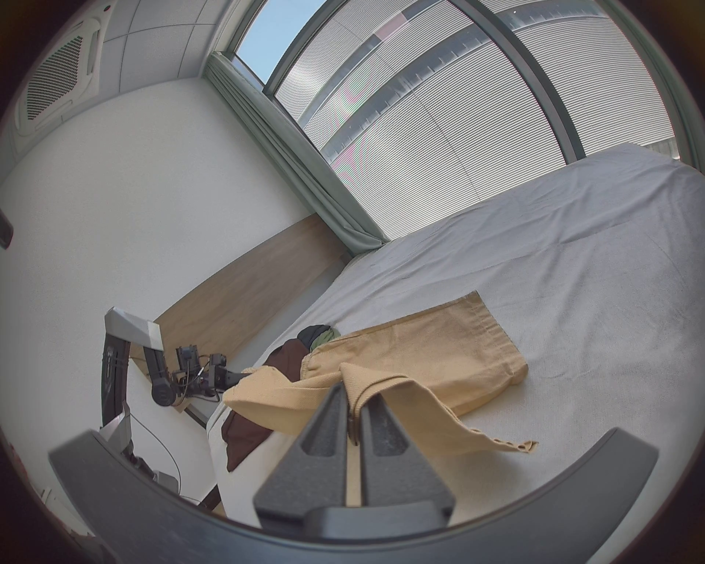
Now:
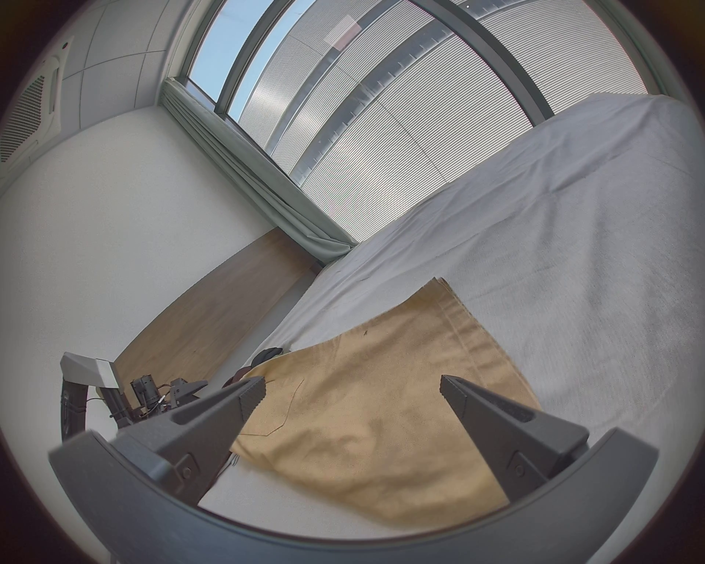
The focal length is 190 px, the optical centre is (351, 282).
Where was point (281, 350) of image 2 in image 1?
[329, 328]
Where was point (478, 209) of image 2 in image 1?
[506, 240]
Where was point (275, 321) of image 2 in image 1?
[306, 301]
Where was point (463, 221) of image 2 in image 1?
[493, 247]
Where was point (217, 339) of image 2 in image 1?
[254, 311]
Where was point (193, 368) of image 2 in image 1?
[230, 336]
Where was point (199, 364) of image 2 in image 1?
[236, 333]
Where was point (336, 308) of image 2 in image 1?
[381, 299]
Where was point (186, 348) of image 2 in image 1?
[226, 317]
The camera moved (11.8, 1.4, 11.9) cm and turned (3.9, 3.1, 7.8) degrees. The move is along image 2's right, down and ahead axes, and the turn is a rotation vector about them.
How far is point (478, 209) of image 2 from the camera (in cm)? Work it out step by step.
Same point in image 1: (506, 240)
Lens distortion: too large to triangulate
Depth by eye ≈ 35.2 cm
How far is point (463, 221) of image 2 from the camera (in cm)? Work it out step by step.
Same point in image 1: (493, 247)
Lens distortion: too large to triangulate
Depth by eye ≈ 36.7 cm
